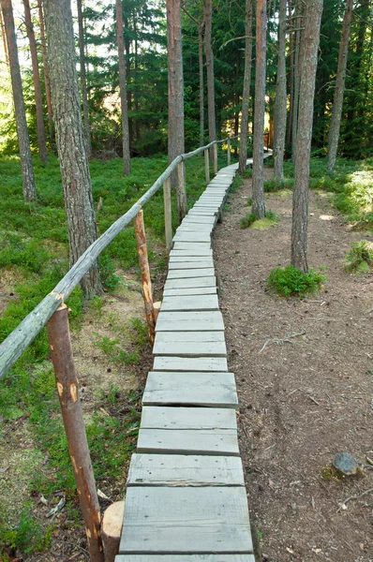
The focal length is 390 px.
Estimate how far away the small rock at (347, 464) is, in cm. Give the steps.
Opposite edges: (332, 464), (358, 464)
True span ≈ 21.1 cm
Apparent span = 358 - 332 = 26 px
Distance from the camera = focal length * true span / apparent span = 390 * 21.1 / 26 = 316.5 cm
